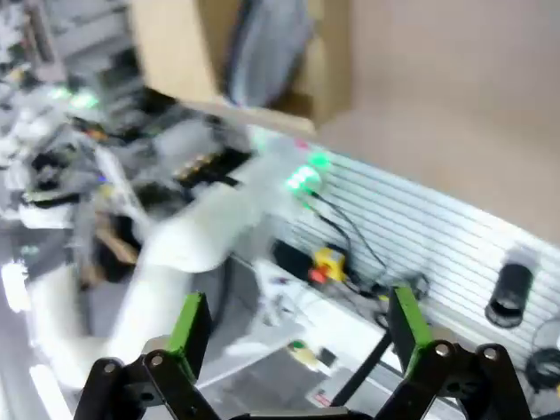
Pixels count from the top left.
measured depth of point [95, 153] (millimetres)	2128
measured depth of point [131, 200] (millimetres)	2119
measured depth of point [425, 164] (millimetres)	394
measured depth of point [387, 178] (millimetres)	629
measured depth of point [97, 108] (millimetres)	1636
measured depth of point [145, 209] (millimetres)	2420
